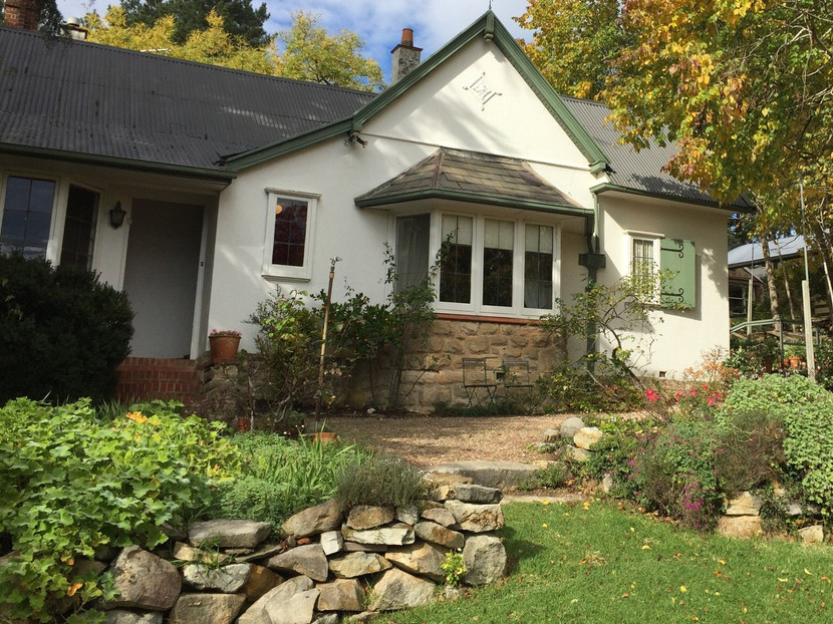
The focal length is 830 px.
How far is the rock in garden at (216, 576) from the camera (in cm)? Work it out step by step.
Endpoints: (182, 578), (248, 578)
Physical span ≈ 34.8 cm
Span in the image = 248 - 182 = 66 px
Depth = focal length × physical span / span in the image = 830 × 34.8 / 66 = 437.6 cm
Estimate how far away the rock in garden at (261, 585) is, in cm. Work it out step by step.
Endpoints: (247, 600), (280, 575)
Physical span ≈ 23.0 cm
Span in the image = √((280 - 247)² + (600 - 575)²) = 41 px
Depth = focal length × physical span / span in the image = 830 × 23.0 / 41 = 465.6 cm
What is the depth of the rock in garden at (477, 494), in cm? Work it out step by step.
Endpoints: (452, 490), (502, 495)
Physical span ≈ 34.0 cm
Span in the image = √((502 - 452)² + (495 - 490)²) = 50 px
Depth = focal length × physical span / span in the image = 830 × 34.0 / 50 = 564.4 cm
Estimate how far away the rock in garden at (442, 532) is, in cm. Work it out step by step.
Endpoints: (415, 525), (464, 545)
Physical span ≈ 33.1 cm
Span in the image = √((464 - 415)² + (545 - 525)²) = 53 px
Depth = focal length × physical span / span in the image = 830 × 33.1 / 53 = 518.4 cm
